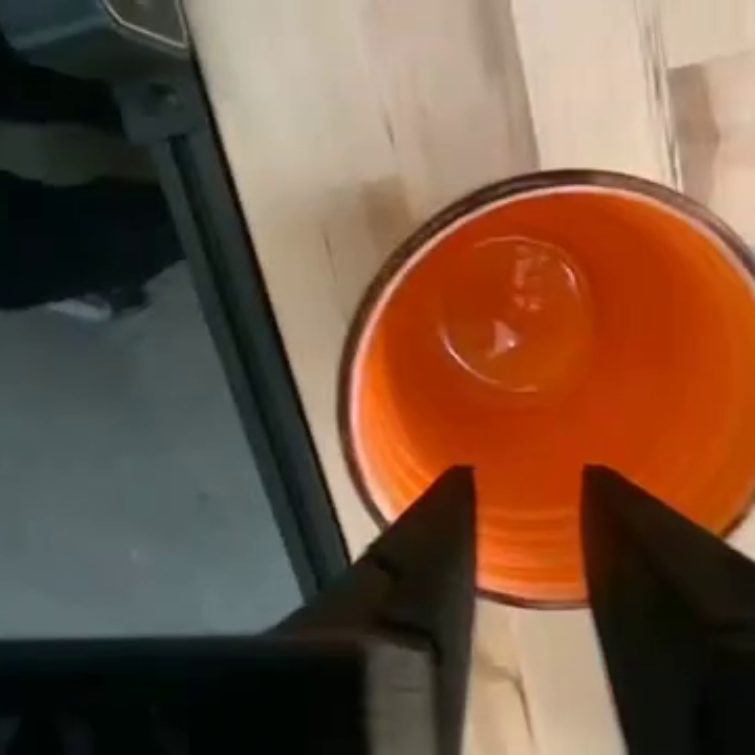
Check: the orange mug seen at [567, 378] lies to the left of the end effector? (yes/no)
no
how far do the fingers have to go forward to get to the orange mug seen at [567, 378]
Roughly 114 millimeters ahead of the tips.
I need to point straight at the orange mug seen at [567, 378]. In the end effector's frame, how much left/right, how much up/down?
Shift 21 millimeters right and 22 millimeters down.
